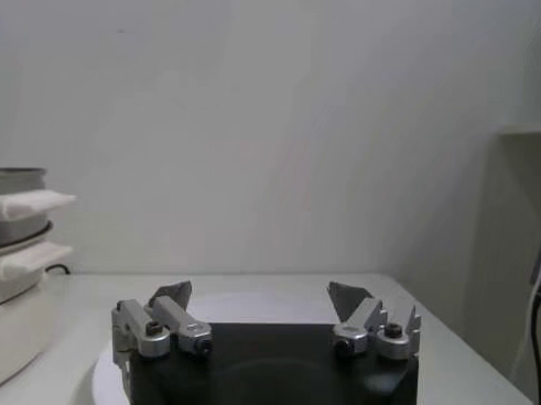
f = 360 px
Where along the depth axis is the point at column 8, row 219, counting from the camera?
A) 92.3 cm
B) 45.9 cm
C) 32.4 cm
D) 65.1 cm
C

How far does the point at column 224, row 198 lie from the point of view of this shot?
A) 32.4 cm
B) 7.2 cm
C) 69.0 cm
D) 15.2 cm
C

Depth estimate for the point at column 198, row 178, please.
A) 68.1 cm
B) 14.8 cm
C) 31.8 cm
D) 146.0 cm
A

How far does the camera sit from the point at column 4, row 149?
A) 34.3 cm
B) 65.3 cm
B

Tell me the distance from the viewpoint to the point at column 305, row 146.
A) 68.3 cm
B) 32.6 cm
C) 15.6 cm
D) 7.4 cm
A

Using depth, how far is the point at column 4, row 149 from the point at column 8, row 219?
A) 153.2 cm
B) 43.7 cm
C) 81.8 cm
B

